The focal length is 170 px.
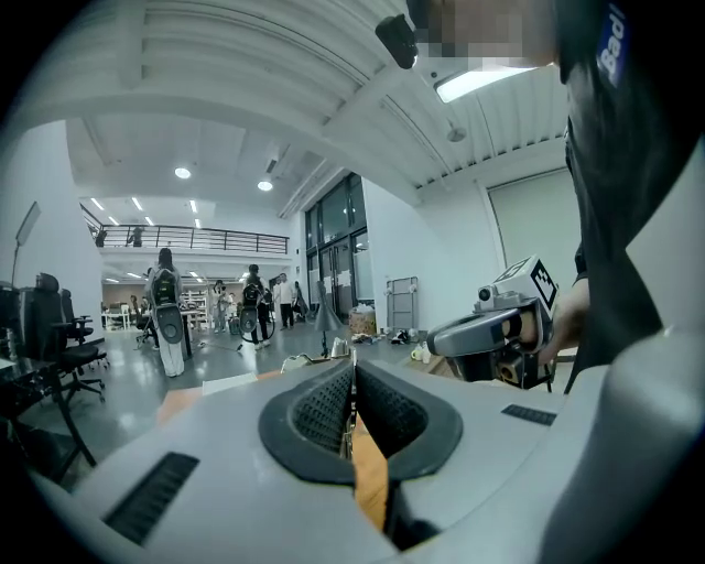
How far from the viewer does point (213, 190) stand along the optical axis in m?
4.072

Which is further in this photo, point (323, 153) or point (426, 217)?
point (426, 217)

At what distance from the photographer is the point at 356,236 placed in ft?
14.051

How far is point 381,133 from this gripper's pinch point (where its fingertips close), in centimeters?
218.1

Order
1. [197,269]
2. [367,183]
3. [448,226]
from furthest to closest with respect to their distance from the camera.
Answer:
1. [197,269]
2. [367,183]
3. [448,226]

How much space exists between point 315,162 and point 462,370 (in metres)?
5.509

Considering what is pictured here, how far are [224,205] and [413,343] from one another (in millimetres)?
6936

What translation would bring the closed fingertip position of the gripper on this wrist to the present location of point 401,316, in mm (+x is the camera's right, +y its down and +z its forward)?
(882, 624, 2800)

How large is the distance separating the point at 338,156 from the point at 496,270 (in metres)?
2.495

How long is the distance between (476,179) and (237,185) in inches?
250.54

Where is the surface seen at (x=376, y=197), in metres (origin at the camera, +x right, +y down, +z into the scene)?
(0.515, -1.784, 3.378)

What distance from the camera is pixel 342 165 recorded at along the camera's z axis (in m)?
1.692

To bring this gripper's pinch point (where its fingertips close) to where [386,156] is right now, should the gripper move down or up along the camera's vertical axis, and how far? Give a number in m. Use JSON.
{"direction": "up", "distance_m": 1.655}

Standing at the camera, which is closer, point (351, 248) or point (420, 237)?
point (420, 237)

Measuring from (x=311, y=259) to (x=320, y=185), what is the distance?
2511 millimetres

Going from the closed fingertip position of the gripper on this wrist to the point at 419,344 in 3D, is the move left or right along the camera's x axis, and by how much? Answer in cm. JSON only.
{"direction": "right", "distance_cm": 102.7}

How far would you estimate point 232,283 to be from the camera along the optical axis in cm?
513.2

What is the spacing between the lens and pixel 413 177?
2362 mm

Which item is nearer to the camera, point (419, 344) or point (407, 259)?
point (419, 344)

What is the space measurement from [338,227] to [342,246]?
60.8 centimetres

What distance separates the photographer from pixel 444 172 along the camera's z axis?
2.223 m

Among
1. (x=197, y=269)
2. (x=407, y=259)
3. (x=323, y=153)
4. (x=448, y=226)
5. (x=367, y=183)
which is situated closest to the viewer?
(x=323, y=153)

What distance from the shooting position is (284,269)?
6315mm

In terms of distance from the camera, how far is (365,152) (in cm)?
170.7

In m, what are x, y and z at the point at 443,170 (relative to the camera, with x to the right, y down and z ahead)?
(1.440, -1.738, 2.161)

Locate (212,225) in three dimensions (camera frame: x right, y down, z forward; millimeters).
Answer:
(-4718, -1829, 4456)

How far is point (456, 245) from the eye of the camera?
7.559 ft
